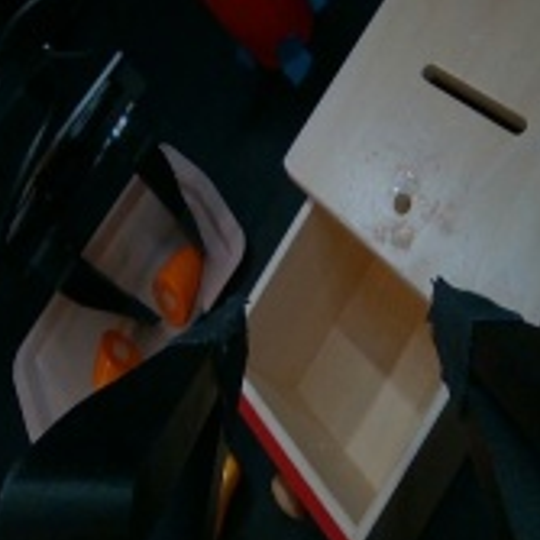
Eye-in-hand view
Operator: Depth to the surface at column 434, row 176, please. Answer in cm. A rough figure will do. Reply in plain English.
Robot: From the viewpoint of this photo, the surface at column 434, row 176 is 24 cm away.
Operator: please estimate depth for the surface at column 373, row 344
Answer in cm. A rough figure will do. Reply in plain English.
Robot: Looking through the camera, the surface at column 373, row 344 is about 35 cm away.
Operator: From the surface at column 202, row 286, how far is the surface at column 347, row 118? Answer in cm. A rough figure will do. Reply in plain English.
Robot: As the crow flies, the surface at column 202, row 286 to the surface at column 347, row 118 is 21 cm.
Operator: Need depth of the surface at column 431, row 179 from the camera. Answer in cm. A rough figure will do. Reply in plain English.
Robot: Looking through the camera, the surface at column 431, row 179 is about 25 cm away.
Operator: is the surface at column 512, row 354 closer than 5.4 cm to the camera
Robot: no
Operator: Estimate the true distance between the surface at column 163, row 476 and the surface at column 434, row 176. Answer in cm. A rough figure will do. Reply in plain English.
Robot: From the surface at column 163, row 476 to the surface at column 434, row 176 it is 20 cm.
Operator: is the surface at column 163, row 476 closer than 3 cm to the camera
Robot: no
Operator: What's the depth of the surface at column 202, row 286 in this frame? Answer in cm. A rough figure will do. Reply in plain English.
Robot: The image puts the surface at column 202, row 286 at a depth of 45 cm.
